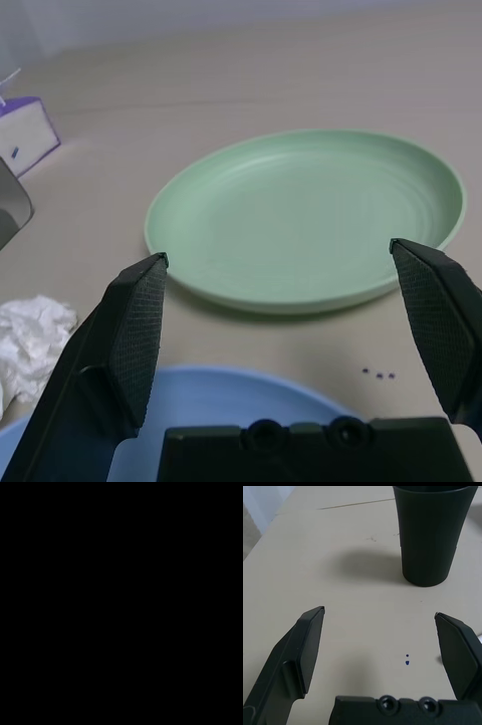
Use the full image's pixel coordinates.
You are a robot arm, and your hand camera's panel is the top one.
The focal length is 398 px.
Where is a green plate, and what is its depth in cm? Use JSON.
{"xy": [309, 215], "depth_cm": 26.6}
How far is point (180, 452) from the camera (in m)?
0.060
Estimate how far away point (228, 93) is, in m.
0.535
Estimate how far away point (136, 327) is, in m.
0.097
